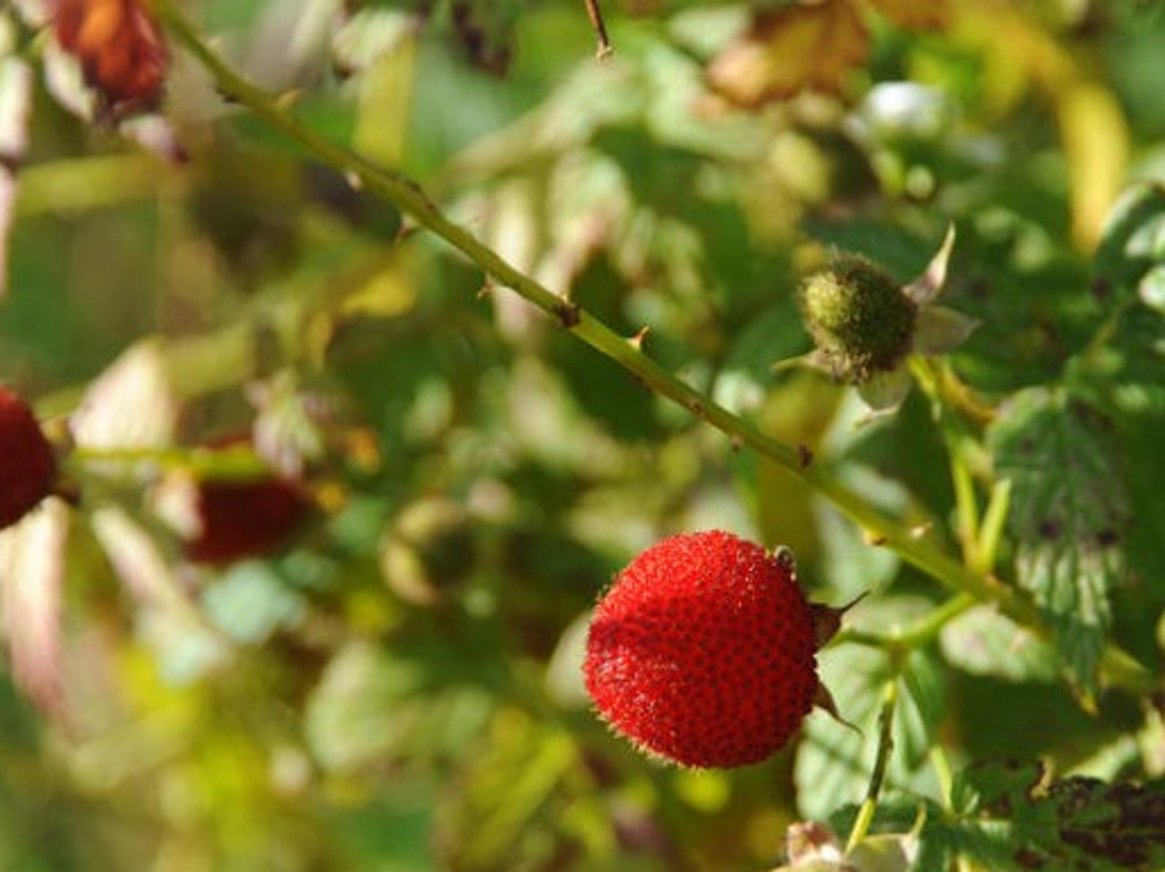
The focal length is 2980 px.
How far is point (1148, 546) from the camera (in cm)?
29.3
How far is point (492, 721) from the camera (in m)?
0.35
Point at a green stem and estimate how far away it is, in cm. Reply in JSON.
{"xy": [767, 445], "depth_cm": 25.7}
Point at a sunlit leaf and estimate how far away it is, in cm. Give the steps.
Location: (1064, 517)
Endpoints: (1043, 390), (1091, 687)
Span in the image = √((1091 − 1043)² + (687 − 390)²) = 301 px
Physical span ≈ 2.7 cm
Depth = focal length × physical span ÷ span in the image = 2980 × 2.7 ÷ 301 = 26.7 cm
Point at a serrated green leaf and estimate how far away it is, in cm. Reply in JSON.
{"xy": [1064, 827], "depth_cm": 25.8}
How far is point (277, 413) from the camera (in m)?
0.32
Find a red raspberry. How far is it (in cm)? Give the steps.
Location: (703, 653)
Endpoints: (665, 540), (740, 764)
Span in the image = √((740 − 665)² + (764 − 540)²) = 236 px
Physical span ≈ 2.0 cm
Depth = focal length × physical span ÷ span in the image = 2980 × 2.0 ÷ 236 = 25.3 cm
